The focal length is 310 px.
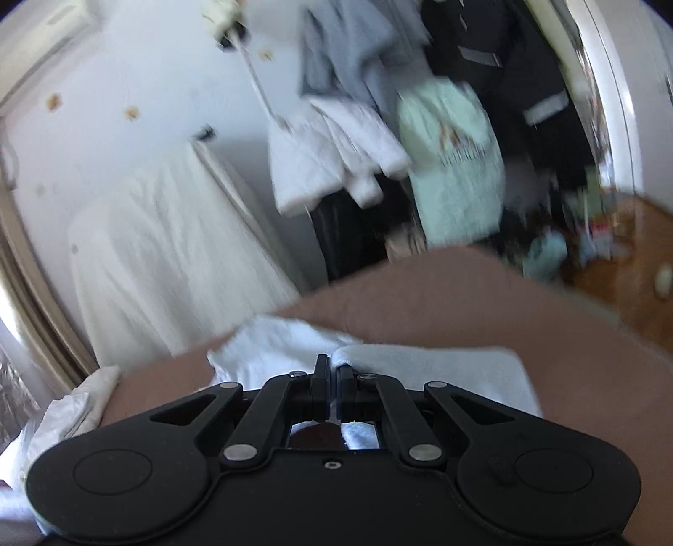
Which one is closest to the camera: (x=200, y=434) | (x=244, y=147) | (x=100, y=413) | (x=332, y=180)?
(x=200, y=434)

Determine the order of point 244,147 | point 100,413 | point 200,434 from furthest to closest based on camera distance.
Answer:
point 244,147
point 100,413
point 200,434

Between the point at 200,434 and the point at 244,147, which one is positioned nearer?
the point at 200,434

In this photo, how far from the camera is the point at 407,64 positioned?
1.067 meters

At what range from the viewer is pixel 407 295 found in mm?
660

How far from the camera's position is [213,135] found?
1.121m

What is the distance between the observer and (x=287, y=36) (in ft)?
3.373

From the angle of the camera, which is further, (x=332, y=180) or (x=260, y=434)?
(x=332, y=180)

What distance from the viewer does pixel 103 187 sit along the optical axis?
108.7 cm

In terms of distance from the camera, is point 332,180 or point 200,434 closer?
point 200,434

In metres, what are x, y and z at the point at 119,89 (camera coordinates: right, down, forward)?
(-0.970, -0.962, 0.938)

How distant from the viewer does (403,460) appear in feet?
0.185

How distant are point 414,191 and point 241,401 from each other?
1.007 m

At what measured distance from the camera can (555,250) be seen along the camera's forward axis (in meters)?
1.086

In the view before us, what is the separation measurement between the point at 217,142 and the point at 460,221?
100.5 centimetres

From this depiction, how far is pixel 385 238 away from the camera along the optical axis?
116.4cm

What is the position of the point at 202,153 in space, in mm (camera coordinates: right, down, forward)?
(-426, -484, 895)

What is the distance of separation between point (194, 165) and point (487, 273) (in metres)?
0.901

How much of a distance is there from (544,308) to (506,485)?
1.713 ft

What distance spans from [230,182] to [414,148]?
60.0 cm

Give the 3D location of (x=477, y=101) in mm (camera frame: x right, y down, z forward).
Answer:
(541, -734, 895)

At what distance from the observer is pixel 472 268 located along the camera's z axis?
65.1cm

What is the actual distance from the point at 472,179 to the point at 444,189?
0.114 meters
